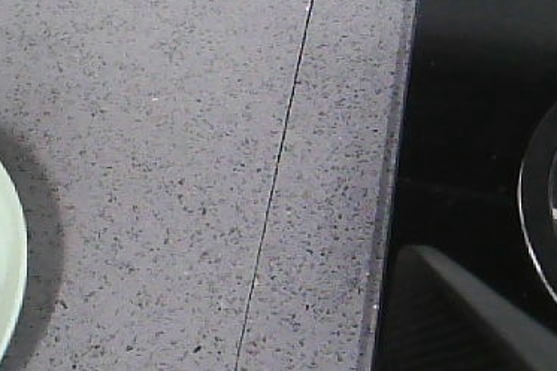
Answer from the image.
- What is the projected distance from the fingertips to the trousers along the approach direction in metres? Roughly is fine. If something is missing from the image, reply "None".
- None
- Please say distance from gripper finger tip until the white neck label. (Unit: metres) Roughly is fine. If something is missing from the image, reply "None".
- None
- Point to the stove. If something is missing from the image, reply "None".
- 544,154
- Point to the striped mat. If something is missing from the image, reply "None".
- None
